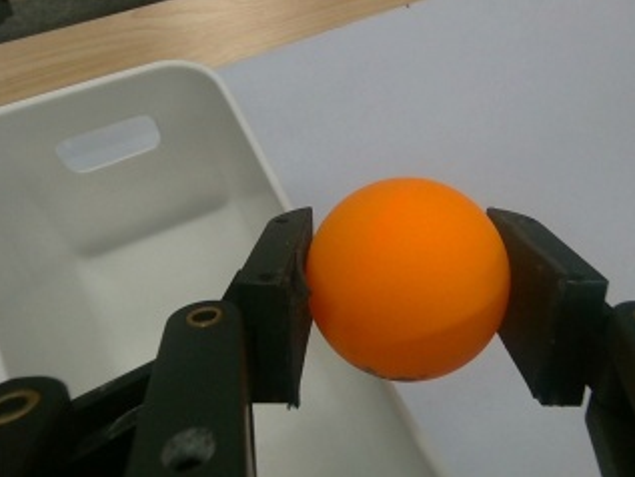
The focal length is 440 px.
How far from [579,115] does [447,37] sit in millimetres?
116

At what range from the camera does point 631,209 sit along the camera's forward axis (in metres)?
0.27

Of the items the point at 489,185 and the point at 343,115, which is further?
the point at 343,115

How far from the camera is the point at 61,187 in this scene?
0.20 meters

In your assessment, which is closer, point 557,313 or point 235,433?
point 235,433

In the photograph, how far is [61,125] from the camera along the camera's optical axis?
0.18 m

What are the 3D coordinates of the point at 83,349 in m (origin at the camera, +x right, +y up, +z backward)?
(-0.108, -0.052, -0.211)

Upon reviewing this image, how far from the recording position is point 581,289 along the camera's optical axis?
71 mm

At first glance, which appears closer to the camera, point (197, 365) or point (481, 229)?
point (197, 365)

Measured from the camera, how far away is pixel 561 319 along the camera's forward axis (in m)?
0.07

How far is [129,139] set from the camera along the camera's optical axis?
28.4 cm

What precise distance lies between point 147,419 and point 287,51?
311 millimetres

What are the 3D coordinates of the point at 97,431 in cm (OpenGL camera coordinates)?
(-3.3, -2.9, -6.8)

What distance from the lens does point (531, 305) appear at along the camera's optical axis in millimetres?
81

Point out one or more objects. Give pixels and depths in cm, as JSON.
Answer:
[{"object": "orange ball", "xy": [409, 277], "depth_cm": 8.0}, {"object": "white bin", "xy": [81, 229], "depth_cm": 22.8}]

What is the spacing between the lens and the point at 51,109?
0.575 feet

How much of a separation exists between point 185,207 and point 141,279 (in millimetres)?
45
